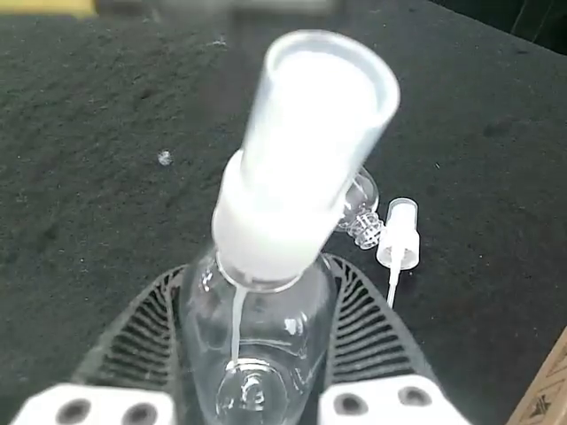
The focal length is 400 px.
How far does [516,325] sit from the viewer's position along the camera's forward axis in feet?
0.691

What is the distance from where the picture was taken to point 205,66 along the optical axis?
338mm

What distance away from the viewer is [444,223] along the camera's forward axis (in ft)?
0.812

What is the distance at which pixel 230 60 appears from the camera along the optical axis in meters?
0.342

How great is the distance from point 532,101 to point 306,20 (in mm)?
202

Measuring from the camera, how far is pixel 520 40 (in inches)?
13.71

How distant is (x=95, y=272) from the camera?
237 mm

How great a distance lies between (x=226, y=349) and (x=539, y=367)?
0.173 m

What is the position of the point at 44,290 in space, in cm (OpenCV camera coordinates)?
(-13.5, 4.7, 23.2)

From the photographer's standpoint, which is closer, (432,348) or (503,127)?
(432,348)

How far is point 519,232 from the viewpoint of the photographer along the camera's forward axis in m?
0.242

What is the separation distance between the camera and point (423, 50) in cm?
34.4

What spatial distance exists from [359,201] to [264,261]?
0.489ft

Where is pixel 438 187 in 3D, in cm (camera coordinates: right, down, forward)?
(10.4, -1.4, 26.3)

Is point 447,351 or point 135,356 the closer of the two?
point 135,356

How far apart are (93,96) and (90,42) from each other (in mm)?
78

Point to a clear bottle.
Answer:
(258,336)

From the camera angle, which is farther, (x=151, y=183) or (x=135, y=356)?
(x=151, y=183)
